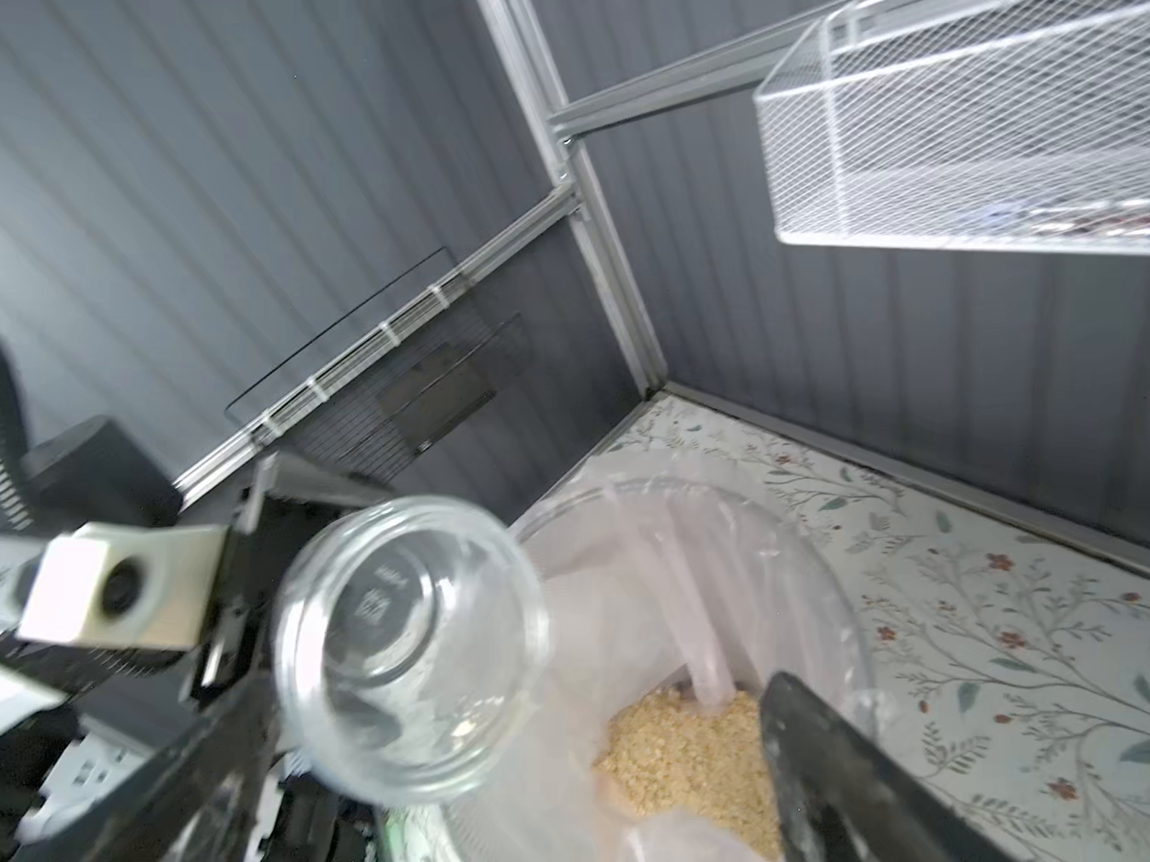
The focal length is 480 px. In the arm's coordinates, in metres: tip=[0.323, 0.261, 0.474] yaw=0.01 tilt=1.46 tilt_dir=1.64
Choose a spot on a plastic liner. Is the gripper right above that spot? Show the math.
Plastic liner: at (691, 587)
Going straight down, the gripper lands: below the picture
Error right in the picture ≈ 0.017 m
Error up in the picture ≈ 0.217 m
Picture right, in the arm's axes = (cos(yaw), sin(yaw)) = (cos(0.01), sin(0.01)) = (1.000, 0.010)
Picture up, in the arm's axes = (-sin(yaw), cos(yaw)) = (-0.010, 1.000)
Move = error right * picture right + error up * picture up = 0.017 * (1.000, 0.010) + 0.217 * (-0.010, 1.000) = (0.015, 0.217) m
Target = tip + move = (0.323, 0.261) + (0.015, 0.217) = (0.338, 0.478) m
Length of the move = sqrt(0.015^2 + 0.217^2) = 0.218 m
Lined up (within 0.02 m)? 0.218 >= 0.02, so no
